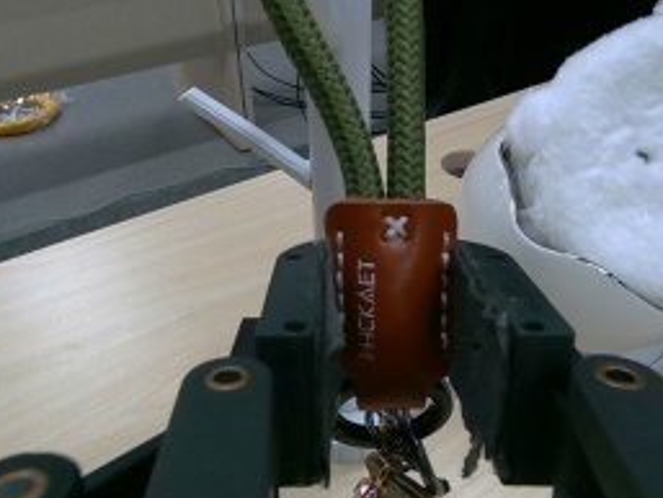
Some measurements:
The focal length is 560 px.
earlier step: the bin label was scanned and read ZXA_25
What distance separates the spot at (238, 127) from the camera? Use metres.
approximately 0.19 meters

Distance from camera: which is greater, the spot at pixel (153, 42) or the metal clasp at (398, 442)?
the spot at pixel (153, 42)

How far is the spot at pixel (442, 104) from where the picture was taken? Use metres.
approximately 1.50 meters

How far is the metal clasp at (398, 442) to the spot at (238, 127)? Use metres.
approximately 0.12 meters

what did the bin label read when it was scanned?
it read ZXA_25

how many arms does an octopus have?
an octopus has eight arms.

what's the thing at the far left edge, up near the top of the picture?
a yellow ring-shaped object

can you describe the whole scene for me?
a dark gripper is holding a brown tag attached to a green braided cord, with metal hardware hanging below it. behind it is a light wood-look table, with something white and fluffy in a white container on the right. a grey floor and some cables show in the background.

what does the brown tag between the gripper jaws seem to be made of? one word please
leather

